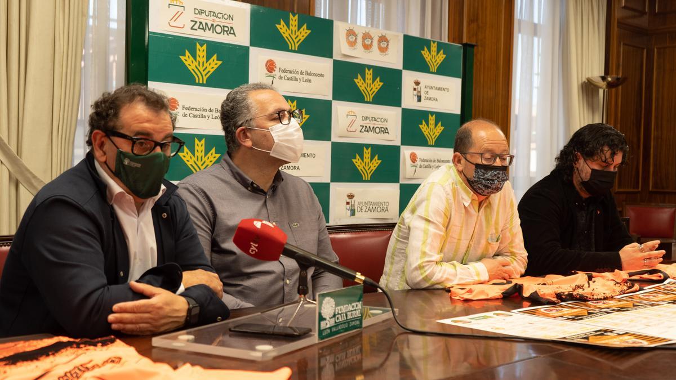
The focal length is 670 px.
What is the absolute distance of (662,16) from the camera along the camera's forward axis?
725cm

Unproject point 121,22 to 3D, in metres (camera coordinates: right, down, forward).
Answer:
(-1.20, -0.93, 3.71)

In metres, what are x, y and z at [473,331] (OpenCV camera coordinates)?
(0.31, 0.32, 1.53)

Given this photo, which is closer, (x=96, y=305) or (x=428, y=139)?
(x=96, y=305)

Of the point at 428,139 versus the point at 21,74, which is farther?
the point at 428,139

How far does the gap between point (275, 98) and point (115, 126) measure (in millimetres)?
814

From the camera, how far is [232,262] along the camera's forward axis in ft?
7.46

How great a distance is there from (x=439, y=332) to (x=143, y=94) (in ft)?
3.30

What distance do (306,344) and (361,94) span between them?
3140mm

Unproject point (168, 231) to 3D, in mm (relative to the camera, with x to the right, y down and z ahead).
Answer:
(-485, 119, 1901)

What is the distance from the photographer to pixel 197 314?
1.57 metres

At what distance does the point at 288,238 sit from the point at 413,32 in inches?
126

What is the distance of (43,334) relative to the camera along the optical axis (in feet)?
4.78

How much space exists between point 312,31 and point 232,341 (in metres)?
3.05

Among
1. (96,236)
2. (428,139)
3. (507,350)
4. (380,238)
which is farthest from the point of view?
(428,139)

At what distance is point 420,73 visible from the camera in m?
4.62

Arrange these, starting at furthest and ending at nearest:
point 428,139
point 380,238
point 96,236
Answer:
1. point 428,139
2. point 380,238
3. point 96,236

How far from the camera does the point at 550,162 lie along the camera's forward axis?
20.8 ft

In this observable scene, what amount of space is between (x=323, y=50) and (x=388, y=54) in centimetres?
55

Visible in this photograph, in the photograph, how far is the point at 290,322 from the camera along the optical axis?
144 cm

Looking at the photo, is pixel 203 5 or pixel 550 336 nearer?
pixel 550 336

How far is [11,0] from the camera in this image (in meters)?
3.28

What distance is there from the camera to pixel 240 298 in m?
2.28
